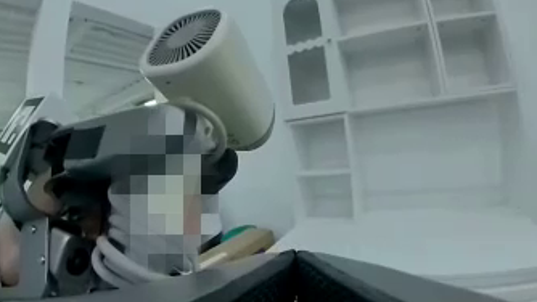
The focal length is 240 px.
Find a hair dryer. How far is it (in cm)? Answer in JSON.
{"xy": [206, 76], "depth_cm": 14.2}
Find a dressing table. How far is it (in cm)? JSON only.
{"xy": [428, 246], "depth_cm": 75.3}
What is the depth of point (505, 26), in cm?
75.0
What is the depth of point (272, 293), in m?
0.09
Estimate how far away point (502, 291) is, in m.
0.49
